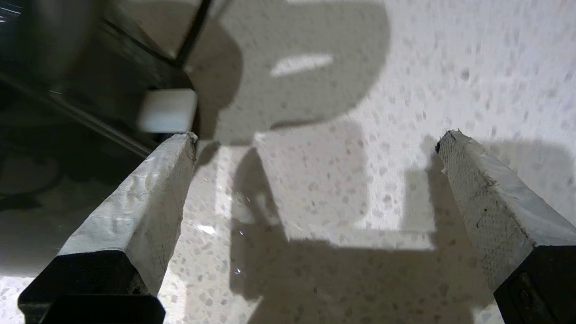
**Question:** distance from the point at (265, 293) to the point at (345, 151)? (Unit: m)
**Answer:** 0.076 m.

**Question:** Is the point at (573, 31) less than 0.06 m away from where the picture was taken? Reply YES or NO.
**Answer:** NO.

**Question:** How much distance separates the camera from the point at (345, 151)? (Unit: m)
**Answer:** 0.160 m.

